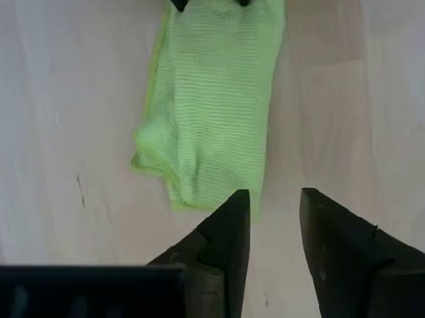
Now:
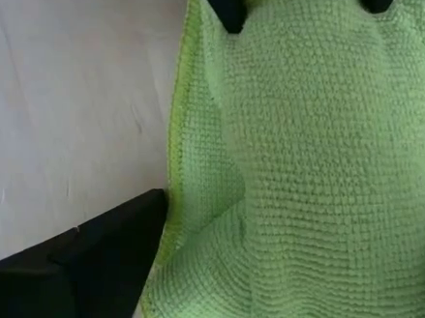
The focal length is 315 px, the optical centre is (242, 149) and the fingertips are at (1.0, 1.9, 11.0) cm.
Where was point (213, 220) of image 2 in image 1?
[164, 100]
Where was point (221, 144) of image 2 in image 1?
[171, 74]
